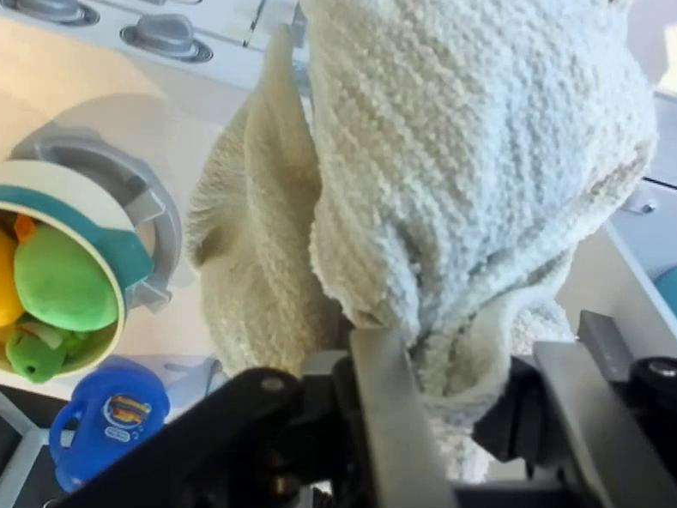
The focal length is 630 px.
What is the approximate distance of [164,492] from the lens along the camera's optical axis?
0.277 feet

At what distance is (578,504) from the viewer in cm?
9.0

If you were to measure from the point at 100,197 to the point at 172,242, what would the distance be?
0.258 ft

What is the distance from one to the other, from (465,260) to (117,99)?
292mm

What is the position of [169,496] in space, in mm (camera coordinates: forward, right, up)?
(84, -23, -33)

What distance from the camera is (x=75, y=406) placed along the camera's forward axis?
18.25 inches

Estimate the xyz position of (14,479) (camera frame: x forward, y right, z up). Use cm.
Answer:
(242.5, -130.4, -90.8)

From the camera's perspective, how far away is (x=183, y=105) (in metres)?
0.362

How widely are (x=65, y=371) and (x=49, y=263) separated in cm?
8.9

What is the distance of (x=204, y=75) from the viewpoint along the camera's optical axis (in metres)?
0.355

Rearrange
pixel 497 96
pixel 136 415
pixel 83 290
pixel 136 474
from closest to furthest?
pixel 136 474 → pixel 497 96 → pixel 83 290 → pixel 136 415

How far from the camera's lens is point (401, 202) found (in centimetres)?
12.6

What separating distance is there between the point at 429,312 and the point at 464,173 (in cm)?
2.9

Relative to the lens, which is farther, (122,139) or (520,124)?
(122,139)

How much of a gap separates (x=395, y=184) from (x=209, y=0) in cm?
42.5

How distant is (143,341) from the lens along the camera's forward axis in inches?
18.77

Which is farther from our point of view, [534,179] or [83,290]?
[83,290]

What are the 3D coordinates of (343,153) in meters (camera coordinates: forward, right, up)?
(0.129, 0.001, 0.021)

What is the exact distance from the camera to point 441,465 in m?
0.091

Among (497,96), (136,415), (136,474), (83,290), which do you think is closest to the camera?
(136,474)

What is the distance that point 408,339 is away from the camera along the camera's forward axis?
13.2 cm

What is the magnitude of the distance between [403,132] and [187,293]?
34.8cm

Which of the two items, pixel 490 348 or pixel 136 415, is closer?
pixel 490 348
